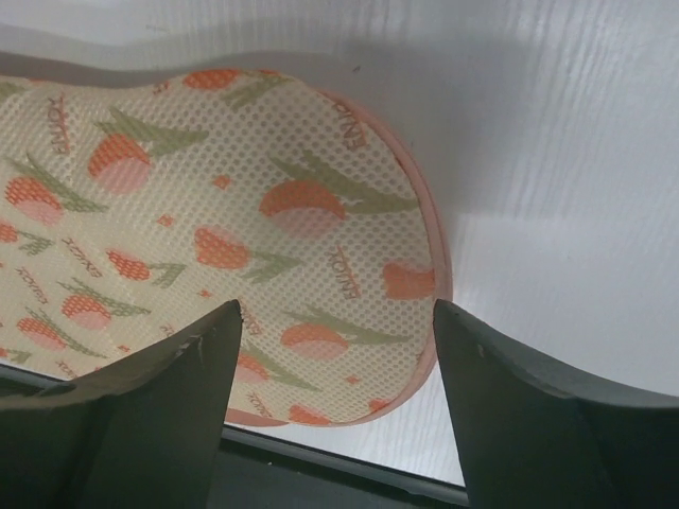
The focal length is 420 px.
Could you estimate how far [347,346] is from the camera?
0.575ft

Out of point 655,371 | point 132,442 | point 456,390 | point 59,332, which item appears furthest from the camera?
point 59,332

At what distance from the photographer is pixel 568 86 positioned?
0.143 metres

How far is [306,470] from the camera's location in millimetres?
329

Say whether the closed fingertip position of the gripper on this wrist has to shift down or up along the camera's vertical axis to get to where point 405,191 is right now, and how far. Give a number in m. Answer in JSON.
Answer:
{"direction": "up", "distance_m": 0.041}

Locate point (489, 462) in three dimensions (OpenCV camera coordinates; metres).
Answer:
(0.034, 0.047, 0.095)

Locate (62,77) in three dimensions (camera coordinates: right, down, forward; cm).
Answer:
(-12.9, -8.5, 19.0)

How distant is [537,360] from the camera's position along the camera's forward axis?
9.1 cm

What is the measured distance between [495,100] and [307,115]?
0.071 meters

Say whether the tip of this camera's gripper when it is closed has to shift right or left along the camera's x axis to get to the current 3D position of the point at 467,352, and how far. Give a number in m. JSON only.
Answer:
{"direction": "right", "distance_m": 0.035}

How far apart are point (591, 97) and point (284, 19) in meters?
0.114

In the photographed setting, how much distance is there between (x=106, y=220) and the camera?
0.167 m

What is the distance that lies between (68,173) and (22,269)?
8.1 centimetres

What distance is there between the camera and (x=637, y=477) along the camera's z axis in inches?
2.08

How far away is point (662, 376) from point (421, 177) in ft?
0.534

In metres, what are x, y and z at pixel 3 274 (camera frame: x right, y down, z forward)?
(-0.175, 0.007, 0.212)

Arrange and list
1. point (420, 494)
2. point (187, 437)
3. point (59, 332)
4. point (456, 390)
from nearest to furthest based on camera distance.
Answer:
1. point (187, 437)
2. point (456, 390)
3. point (59, 332)
4. point (420, 494)

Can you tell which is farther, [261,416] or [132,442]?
[261,416]

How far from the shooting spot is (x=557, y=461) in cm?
6.5

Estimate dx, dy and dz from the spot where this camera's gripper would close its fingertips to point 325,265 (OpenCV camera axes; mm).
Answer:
(-4, -16, 6)

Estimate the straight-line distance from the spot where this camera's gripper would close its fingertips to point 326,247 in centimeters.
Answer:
2.3

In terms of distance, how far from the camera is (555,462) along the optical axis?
0.217 feet

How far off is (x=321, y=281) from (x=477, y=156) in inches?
3.11

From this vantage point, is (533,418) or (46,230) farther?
(46,230)

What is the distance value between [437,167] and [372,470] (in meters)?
0.237

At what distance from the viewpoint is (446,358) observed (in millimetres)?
134

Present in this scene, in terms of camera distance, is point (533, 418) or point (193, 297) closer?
point (533, 418)
